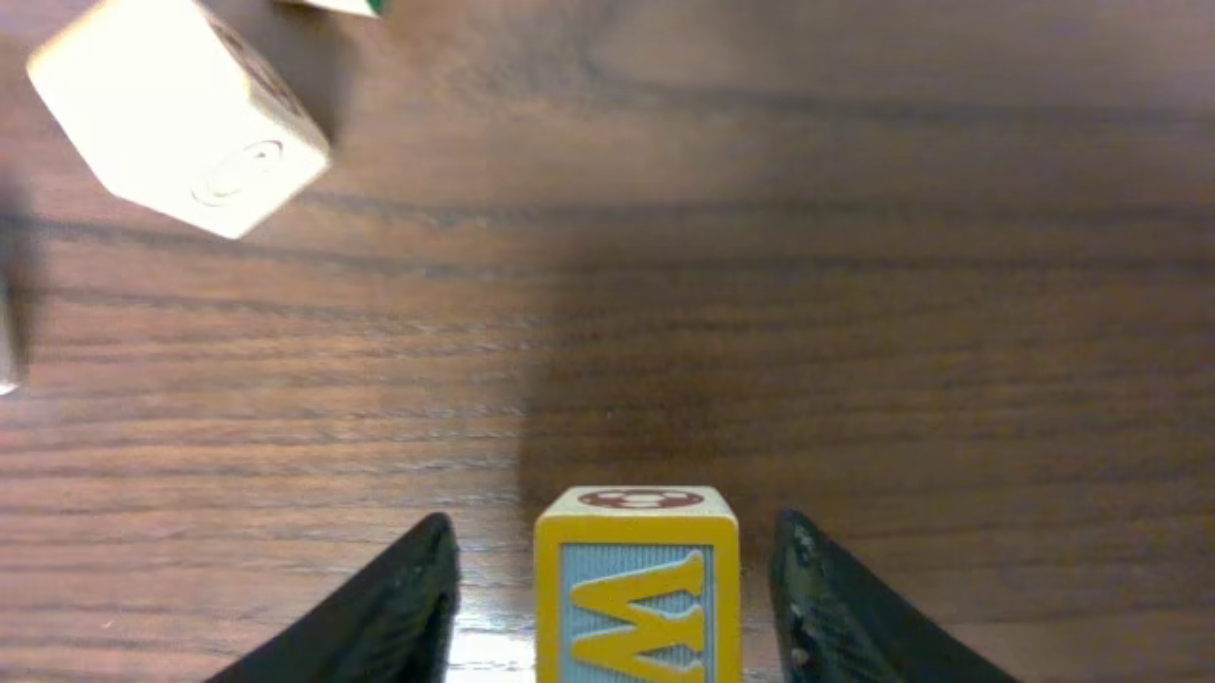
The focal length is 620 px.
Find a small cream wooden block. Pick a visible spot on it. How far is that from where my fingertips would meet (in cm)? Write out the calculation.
Where the fingertips would meet: at (600, 565), depth ≈ 9.5 cm
Small cream wooden block: at (638, 598), depth ≈ 8.5 cm
Ahead = object depth − fingertip depth = 8.5 − 9.5 = -1.0 cm
Right of the fingertips ≈ 0.5 cm
Down from the fingertips ≈ 0.1 cm
Total distance = √(ahead² + right² + down²) = √((-1.0)² + 0.5² + 0.1²) = 1.1 cm
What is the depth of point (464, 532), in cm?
12.3
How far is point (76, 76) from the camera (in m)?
0.107
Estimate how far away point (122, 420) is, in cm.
13.2
